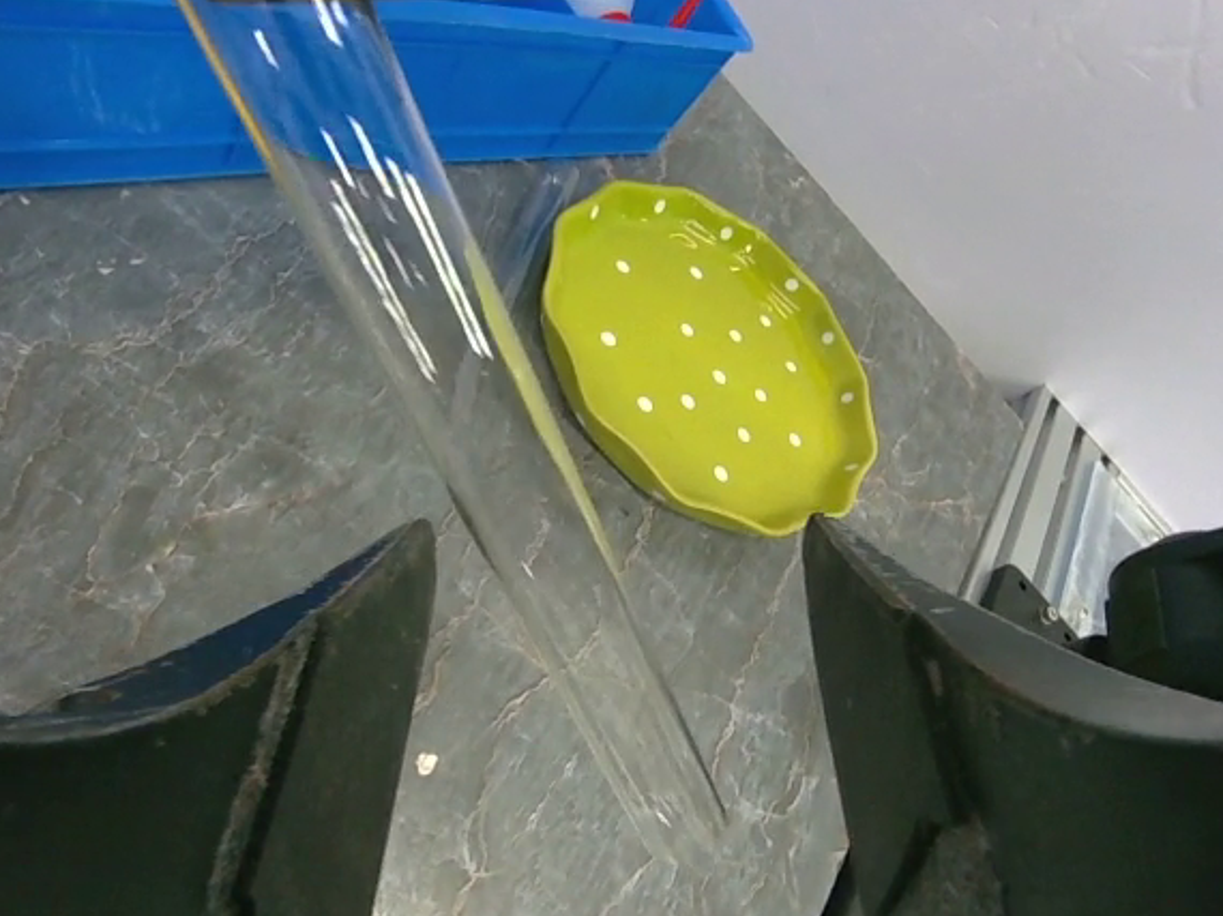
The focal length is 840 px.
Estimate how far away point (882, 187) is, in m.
0.61
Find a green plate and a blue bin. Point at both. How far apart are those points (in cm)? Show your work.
Green plate: pixel (711, 372), depth ≈ 41.2 cm
Blue bin: pixel (71, 80), depth ≈ 24.9 cm
Difference across the image ≈ 22.0 cm
Depth difference = 41.2 - 24.9 = 16.3 cm
Distance = √(difference across the image² + depth difference²) = √(22.0² + 16.3²) = 27.4 cm
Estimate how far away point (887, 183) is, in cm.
60.4
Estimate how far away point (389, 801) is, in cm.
11.8
